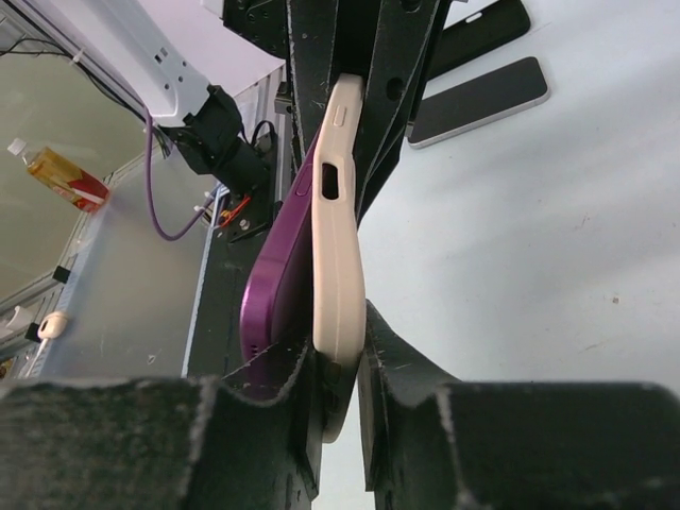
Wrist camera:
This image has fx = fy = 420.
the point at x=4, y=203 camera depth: 117.8 cm
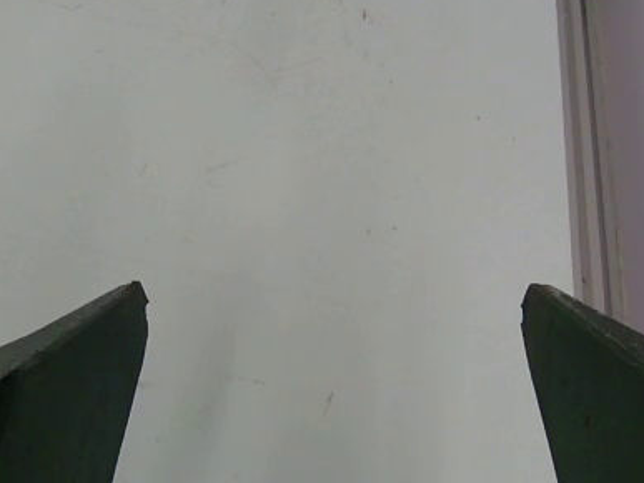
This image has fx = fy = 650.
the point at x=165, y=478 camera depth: 33.5 cm
